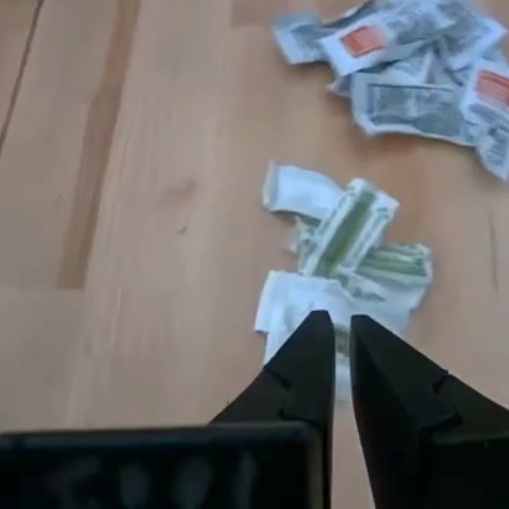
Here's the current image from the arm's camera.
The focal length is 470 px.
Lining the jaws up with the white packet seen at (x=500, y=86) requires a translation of 3.3 inches to the right and 2.1 inches up.
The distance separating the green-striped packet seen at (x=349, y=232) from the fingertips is 3.3 inches.
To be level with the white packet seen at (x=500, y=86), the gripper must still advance 5.5 inches.
